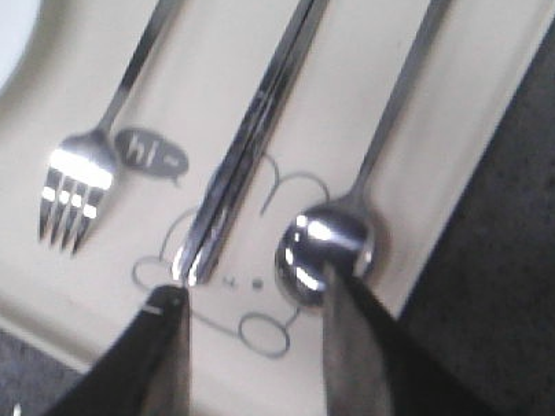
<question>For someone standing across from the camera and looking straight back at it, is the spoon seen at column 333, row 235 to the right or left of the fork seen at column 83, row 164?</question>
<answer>left</answer>
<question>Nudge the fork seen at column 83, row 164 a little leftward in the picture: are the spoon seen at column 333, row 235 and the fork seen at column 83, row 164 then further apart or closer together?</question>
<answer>further apart</answer>
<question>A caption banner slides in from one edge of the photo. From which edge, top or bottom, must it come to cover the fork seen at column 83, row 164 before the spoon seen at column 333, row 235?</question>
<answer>top</answer>
